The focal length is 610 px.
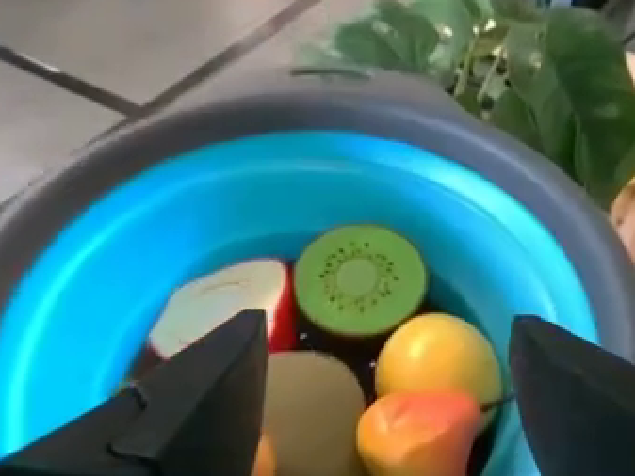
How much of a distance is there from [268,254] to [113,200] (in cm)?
6.5

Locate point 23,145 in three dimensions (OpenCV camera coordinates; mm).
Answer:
(-990, -311, 2077)

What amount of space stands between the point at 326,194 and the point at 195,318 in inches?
2.83

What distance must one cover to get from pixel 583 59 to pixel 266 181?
0.546 ft

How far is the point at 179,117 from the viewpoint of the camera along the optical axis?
23.1 centimetres

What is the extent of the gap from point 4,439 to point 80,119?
219.0 centimetres

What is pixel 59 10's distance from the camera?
109.02 inches

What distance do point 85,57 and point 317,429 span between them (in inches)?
102.12

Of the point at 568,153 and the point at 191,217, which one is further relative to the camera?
the point at 568,153

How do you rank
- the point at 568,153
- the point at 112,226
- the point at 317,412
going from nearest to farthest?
the point at 317,412 → the point at 112,226 → the point at 568,153

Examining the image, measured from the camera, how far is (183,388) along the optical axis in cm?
7.6

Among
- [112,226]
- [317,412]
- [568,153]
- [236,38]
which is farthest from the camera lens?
[236,38]

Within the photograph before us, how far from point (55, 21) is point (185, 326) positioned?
9.424 ft

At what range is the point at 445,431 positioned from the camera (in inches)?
6.38

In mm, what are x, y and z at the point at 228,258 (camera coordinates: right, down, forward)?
(-36, 9, 252)

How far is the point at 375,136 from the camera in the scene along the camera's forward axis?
9.38 inches

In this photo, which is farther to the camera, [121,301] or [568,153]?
[568,153]

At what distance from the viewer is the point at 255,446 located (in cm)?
9.7

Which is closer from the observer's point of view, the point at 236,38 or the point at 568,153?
the point at 568,153

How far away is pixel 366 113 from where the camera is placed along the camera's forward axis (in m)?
0.235

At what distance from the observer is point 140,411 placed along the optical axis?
7.0 cm

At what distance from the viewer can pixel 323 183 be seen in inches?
9.80

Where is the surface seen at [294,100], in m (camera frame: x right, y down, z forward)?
(-0.009, -0.053, 0.239)
